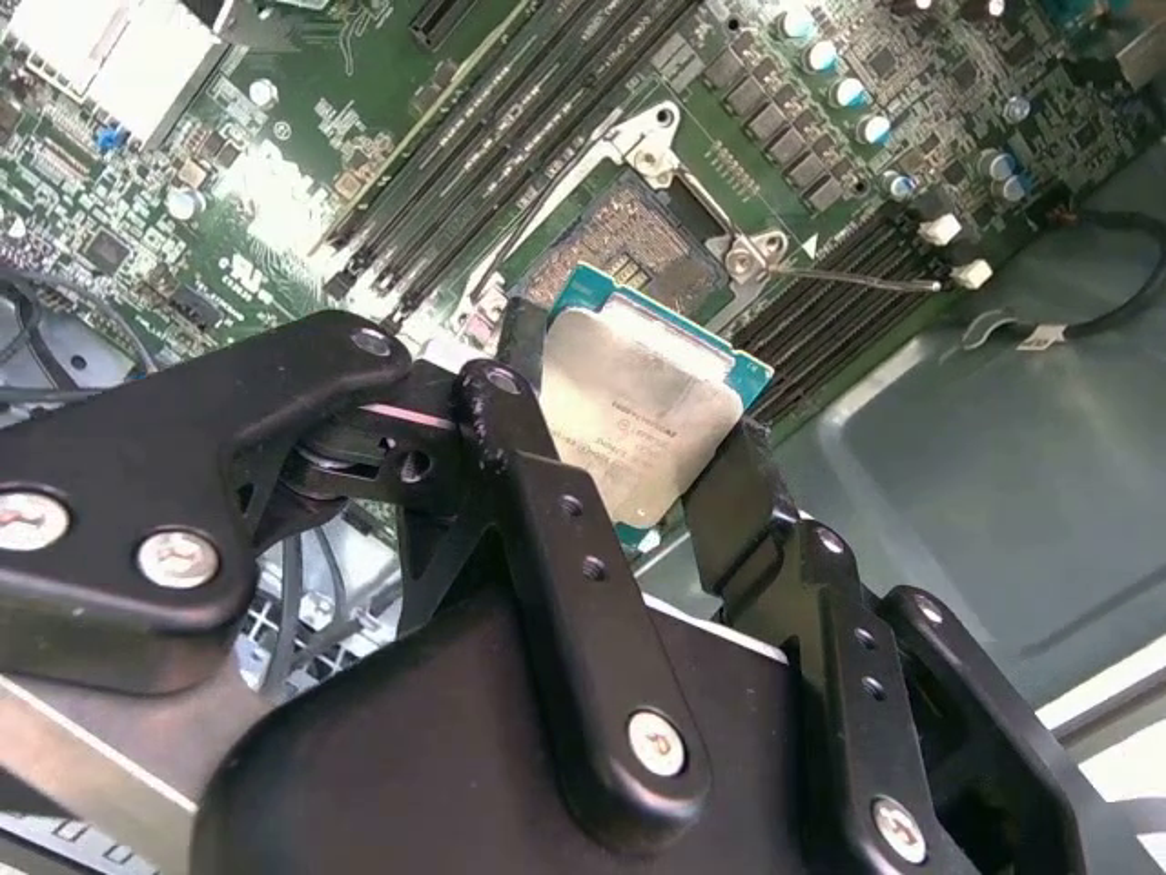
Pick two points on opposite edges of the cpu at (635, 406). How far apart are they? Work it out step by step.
True span: about 4.2 cm
Edges: (545, 336), (706, 462)
Span in pixels = sqrt((706 - 545)^2 + (462 - 336)^2) = 204 px
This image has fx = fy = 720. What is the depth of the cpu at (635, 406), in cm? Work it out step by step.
Depth = focal length * true span / span in pixels = 720 * 4.2 / 204 = 14.8 cm
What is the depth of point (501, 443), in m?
0.096
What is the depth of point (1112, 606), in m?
0.146
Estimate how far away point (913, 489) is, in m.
0.221
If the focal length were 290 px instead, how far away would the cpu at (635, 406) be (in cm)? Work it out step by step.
Depth = focal length * true span / span in pixels = 290 * 4.2 / 204 = 6.0 cm
